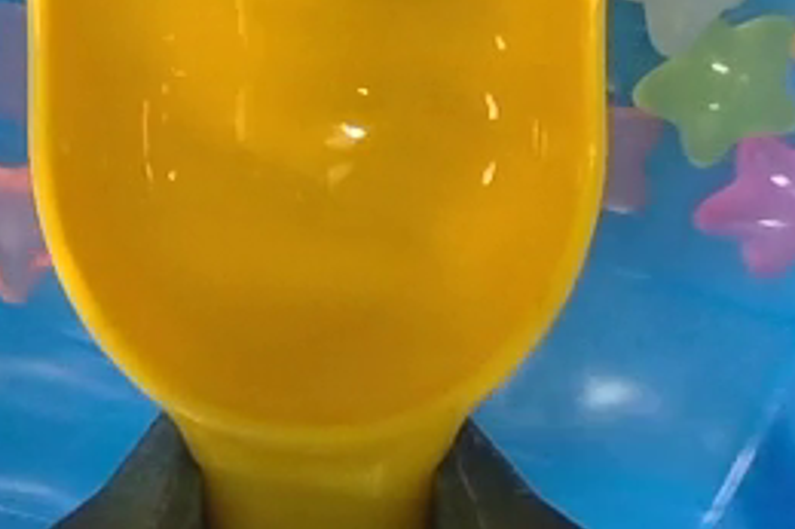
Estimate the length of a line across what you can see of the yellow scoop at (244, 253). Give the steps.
Real size ≈ 5.4 cm
Edges: (53, 253), (582, 253)
Size in pixels = 582 − 53 = 529 px
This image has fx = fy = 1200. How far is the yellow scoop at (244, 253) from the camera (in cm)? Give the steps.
Depth = focal length × real size / size in pixels = 1200 × 5.4 / 529 = 12.2 cm
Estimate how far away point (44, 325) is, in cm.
19.8
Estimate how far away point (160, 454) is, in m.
0.122
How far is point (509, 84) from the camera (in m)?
0.127
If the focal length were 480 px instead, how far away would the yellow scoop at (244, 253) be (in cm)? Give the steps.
Depth = focal length × real size / size in pixels = 480 × 5.4 / 529 = 4.9 cm
